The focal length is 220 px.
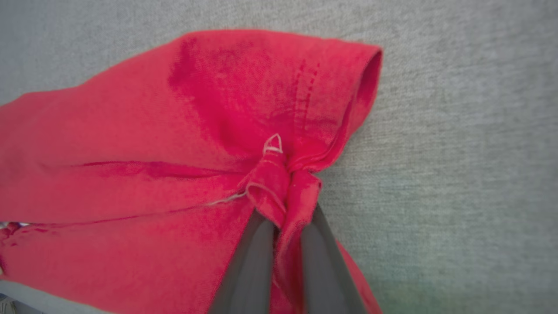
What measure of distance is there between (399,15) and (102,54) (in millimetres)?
165

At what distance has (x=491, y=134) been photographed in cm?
7.4

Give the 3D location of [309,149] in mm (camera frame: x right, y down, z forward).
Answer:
(13, -3, 87)

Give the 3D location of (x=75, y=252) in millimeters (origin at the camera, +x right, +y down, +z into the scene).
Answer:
(-134, 63, 136)

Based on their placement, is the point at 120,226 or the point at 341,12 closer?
the point at 341,12

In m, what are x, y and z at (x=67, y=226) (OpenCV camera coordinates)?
(-0.141, 0.046, 0.137)

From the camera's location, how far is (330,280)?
0.055 metres

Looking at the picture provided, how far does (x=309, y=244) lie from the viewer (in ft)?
0.216

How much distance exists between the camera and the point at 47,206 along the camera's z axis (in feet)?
0.453

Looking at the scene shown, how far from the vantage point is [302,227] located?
0.072 metres

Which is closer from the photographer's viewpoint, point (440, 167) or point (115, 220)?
point (440, 167)

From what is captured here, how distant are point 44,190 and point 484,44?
0.252 m

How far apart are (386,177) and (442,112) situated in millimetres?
31

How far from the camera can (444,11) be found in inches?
2.98

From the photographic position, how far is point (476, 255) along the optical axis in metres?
0.078

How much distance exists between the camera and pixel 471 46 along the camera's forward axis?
0.242 ft

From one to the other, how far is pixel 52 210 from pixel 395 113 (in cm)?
21.2

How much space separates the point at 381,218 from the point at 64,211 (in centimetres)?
18.9

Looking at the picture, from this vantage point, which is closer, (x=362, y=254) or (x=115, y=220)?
(x=362, y=254)

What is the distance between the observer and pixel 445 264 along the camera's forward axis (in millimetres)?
81

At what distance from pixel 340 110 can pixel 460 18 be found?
57 mm
